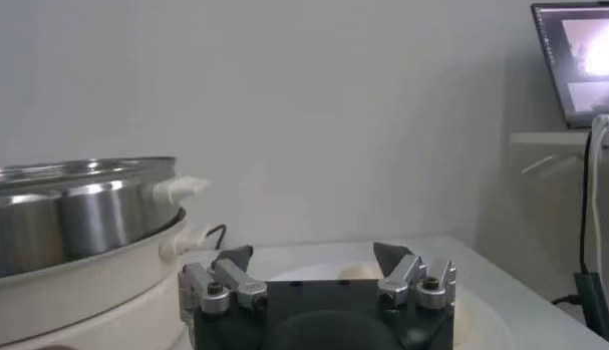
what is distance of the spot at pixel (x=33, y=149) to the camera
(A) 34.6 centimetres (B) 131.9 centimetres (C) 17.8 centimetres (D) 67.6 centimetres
(D) 67.6 centimetres
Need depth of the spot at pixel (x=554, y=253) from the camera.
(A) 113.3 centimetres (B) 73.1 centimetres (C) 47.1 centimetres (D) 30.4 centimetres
(B) 73.1 centimetres
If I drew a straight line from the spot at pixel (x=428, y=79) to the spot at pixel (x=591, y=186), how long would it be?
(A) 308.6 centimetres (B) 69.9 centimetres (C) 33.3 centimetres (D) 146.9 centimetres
(C) 33.3 centimetres
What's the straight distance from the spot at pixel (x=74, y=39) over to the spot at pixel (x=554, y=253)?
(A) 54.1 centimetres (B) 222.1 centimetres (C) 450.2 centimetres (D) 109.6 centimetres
(D) 109.6 centimetres
